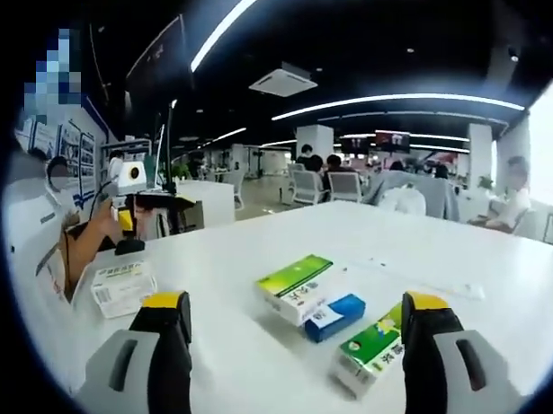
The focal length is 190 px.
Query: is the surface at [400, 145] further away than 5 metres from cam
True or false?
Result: False
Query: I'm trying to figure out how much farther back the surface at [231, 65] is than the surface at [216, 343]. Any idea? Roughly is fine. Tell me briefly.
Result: Approximately 2.2 metres.
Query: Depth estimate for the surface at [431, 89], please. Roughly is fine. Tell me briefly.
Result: Approximately 2.1 metres.
